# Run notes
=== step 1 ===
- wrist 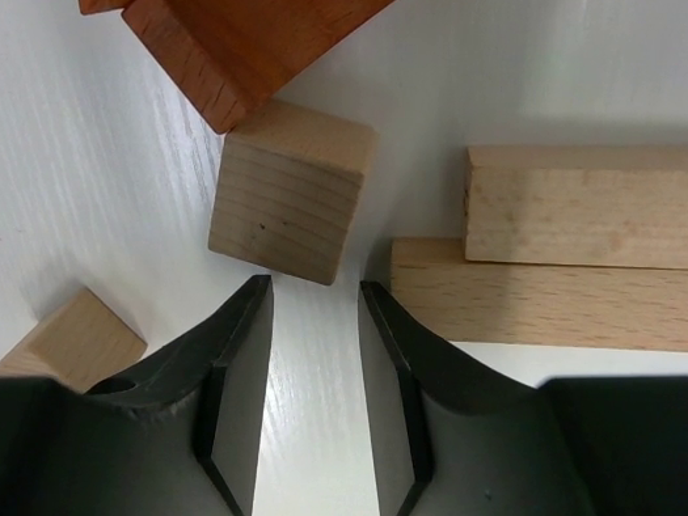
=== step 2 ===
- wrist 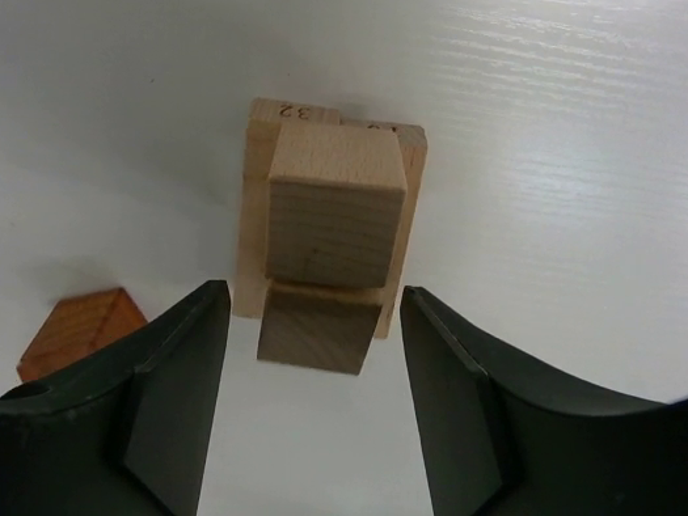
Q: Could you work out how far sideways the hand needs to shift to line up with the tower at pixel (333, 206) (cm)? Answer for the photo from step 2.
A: Right 0.6cm
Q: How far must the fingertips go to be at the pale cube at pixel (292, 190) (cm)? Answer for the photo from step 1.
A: 5.0cm
